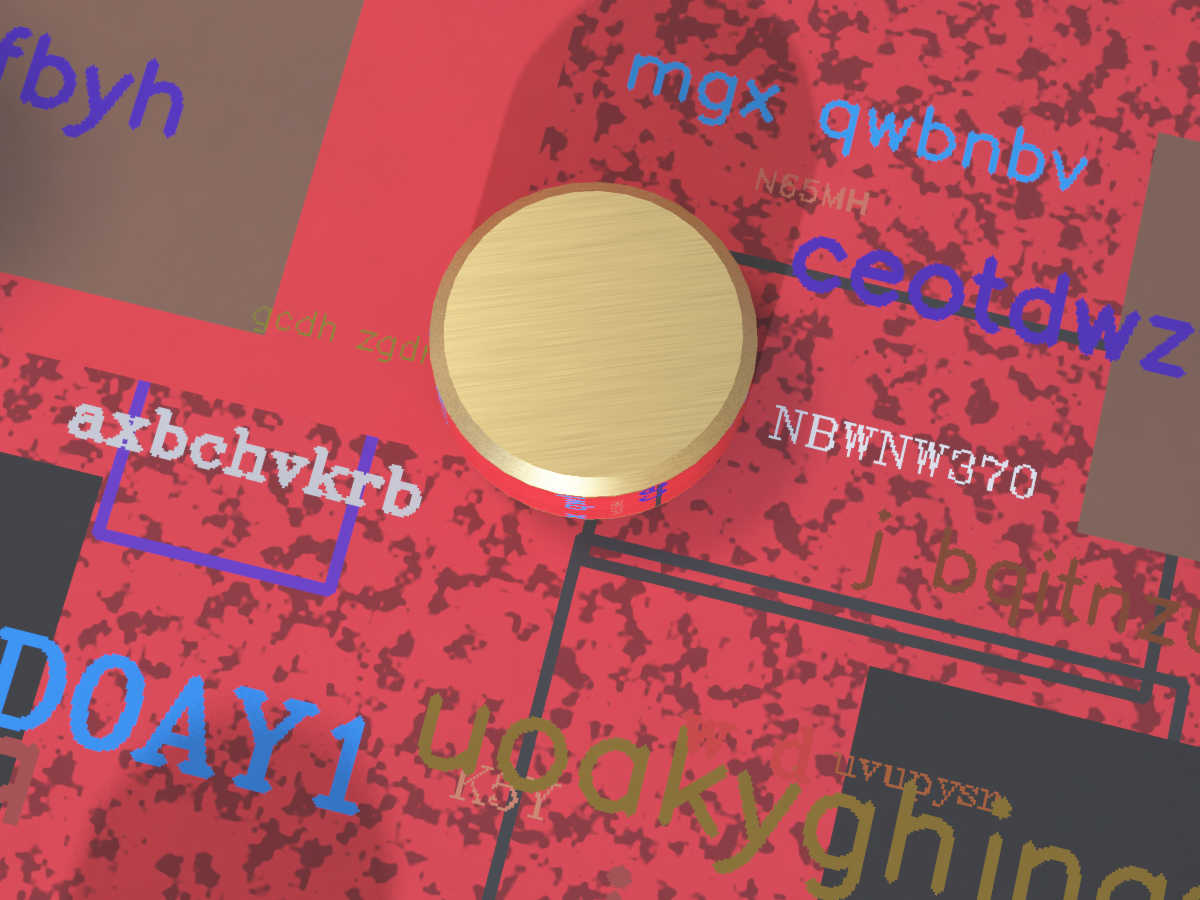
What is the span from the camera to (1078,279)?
0.647 m

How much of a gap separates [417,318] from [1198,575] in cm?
22.1

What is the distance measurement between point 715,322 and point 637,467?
0.043 m

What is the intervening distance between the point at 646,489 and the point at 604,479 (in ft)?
0.038

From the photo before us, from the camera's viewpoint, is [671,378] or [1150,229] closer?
[671,378]

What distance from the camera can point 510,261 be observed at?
61.1cm

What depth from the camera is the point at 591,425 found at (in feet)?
1.969

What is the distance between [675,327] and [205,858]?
183 mm

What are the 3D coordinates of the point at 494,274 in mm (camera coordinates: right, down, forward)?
(-27, -45, 610)

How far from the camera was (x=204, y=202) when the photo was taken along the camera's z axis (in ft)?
2.139

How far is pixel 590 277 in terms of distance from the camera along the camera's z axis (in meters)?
0.610

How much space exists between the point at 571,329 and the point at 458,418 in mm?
37

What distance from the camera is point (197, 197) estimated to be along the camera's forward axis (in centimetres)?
65.2

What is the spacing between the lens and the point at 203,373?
640 mm

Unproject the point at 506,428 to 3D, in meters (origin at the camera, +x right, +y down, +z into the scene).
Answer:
(-0.024, -0.005, 0.600)

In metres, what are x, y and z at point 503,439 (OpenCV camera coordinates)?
(-0.025, -0.003, 0.599)

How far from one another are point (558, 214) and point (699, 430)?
6.8 cm

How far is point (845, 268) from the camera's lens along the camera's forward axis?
647 millimetres

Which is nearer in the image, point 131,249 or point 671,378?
point 671,378

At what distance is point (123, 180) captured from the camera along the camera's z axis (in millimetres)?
653
